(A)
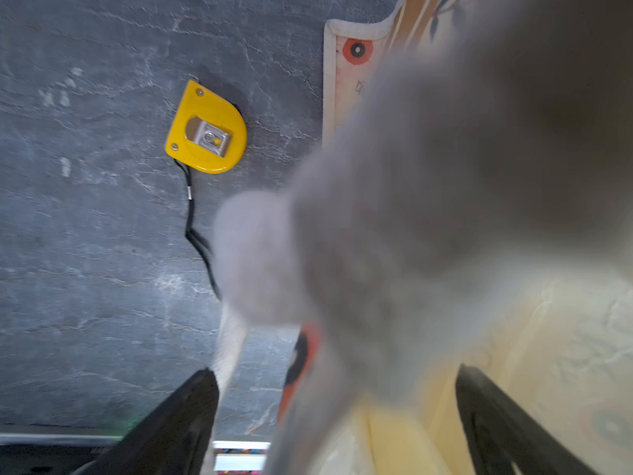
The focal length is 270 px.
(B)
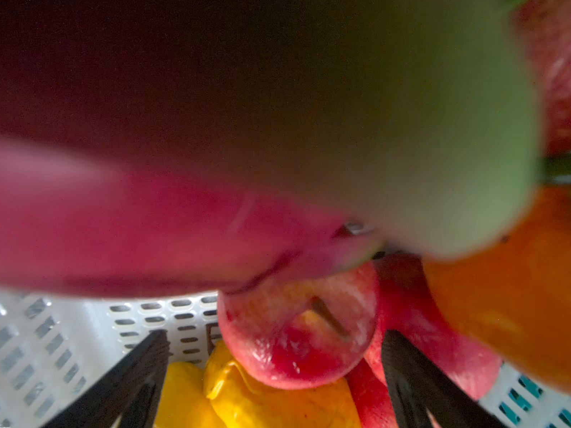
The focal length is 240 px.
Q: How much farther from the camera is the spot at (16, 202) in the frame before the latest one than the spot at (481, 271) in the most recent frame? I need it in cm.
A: 15.6 cm
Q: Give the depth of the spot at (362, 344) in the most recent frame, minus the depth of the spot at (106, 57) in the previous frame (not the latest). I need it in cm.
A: -13.0 cm
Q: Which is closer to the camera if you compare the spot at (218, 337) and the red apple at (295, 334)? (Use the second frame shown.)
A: the red apple at (295, 334)
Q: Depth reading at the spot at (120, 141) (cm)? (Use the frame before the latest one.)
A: about 22.6 cm
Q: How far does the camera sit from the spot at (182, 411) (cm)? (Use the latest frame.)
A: about 11.7 cm
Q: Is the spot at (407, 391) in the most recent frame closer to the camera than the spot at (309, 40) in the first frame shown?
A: yes
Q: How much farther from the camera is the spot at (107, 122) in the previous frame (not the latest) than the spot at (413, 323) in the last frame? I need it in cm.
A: 12.2 cm
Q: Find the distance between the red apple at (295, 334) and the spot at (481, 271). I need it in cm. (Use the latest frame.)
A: about 5.4 cm
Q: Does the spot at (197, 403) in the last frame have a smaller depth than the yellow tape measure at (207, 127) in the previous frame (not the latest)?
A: yes
